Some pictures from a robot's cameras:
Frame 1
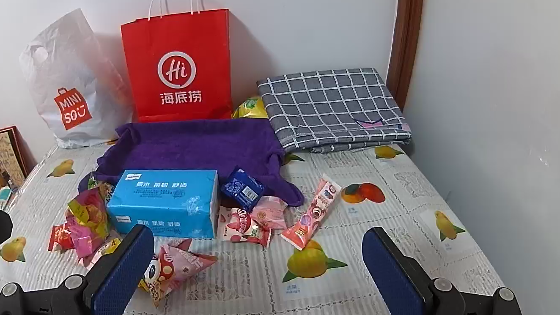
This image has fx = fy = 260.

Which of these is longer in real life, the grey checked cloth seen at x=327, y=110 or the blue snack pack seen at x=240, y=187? The grey checked cloth.
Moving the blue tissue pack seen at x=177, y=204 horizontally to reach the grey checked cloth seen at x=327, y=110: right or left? Right.
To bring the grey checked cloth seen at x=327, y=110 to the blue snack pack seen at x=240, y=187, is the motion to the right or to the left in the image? Left.
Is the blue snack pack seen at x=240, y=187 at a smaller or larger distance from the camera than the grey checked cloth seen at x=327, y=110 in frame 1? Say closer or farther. Closer.
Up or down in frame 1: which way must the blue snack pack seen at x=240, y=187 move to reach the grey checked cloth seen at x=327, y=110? Up.
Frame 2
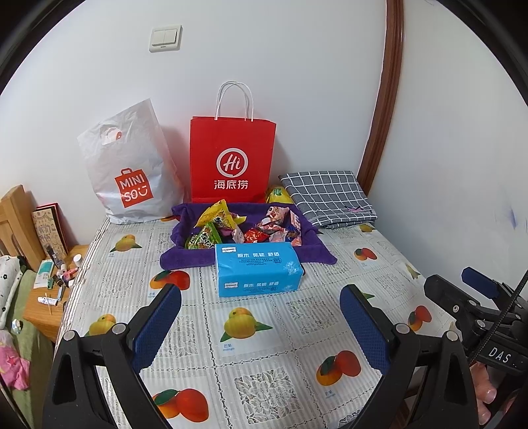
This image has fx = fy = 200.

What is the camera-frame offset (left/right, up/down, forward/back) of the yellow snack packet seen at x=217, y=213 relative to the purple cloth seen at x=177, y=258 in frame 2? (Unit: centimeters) Right 7.8 centimeters, up 9.1 centimeters and forward 3.2 centimeters.
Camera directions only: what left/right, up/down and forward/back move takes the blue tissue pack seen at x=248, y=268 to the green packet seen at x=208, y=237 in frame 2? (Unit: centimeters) Left 9.1 centimeters, up 5.0 centimeters and forward 8.2 centimeters.
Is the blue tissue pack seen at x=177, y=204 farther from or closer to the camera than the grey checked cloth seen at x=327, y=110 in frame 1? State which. Closer.
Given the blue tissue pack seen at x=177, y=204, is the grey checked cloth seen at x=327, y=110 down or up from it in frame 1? Up.
